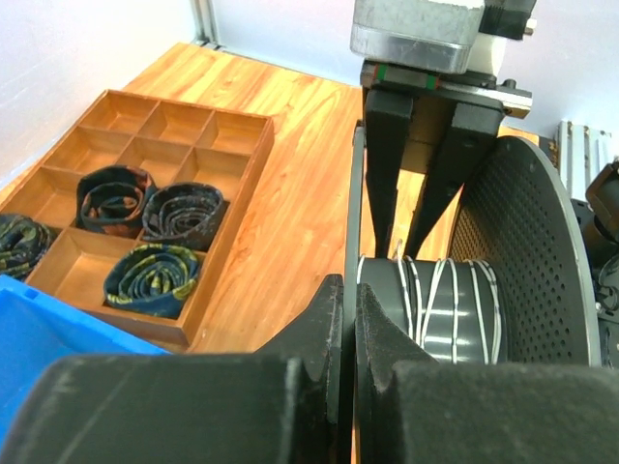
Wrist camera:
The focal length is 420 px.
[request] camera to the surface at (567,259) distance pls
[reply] The surface at (567,259) sits about 122 millimeters away.
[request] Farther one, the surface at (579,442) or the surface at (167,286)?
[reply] The surface at (167,286) is the farther one.
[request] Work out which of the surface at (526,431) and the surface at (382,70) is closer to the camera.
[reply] The surface at (526,431), I think.
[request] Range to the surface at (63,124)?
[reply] Around 668 millimeters.
